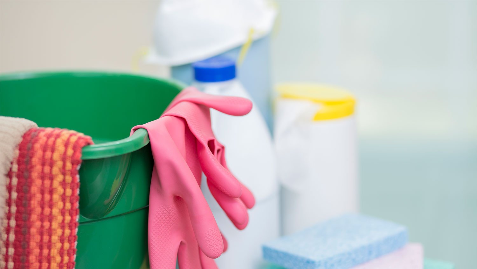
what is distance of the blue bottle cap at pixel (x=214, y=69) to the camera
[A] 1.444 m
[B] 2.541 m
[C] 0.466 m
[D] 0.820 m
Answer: D
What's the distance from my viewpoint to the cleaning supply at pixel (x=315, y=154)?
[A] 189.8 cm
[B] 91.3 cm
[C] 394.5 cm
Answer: B
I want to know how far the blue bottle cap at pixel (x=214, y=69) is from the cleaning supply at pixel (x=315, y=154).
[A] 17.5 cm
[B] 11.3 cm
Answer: A
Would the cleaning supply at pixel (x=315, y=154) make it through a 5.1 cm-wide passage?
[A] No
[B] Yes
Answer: A
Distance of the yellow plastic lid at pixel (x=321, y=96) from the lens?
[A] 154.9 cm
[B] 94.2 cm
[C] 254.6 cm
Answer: B
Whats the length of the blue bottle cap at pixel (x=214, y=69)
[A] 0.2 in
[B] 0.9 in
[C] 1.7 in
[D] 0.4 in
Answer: C
